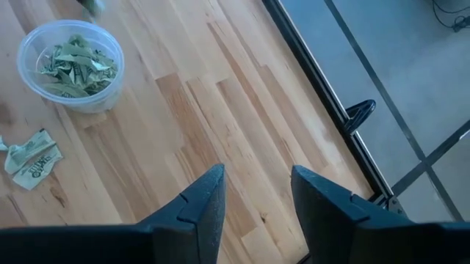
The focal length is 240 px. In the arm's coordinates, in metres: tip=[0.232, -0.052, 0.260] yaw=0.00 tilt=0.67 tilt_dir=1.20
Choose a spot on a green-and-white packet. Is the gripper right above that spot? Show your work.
Green-and-white packet: pixel (31, 174)
Going straight down, the gripper lands at: (195, 188)
Error right in the picture: about -0.213 m
Error up in the picture: about 0.014 m
Picture right, in the arm's axes = (cos(yaw), sin(yaw)) = (cos(0.00), sin(0.00)) = (1.000, 0.000)
Picture up, in the arm's axes = (-sin(yaw), cos(yaw)) = (0.000, 1.000)
Move = error right * picture right + error up * picture up = -0.213 * (1.000, 0.000) + 0.014 * (0.000, 1.000) = (-0.213, 0.014) m
Goal = tip + move = (0.232, -0.052) + (-0.213, 0.014) = (0.019, -0.038) m
Length of the move = sqrt((-0.213)^2 + 0.014^2) = 0.213 m
Lined up (within 0.02 m)? 0.213 >= 0.02, so no
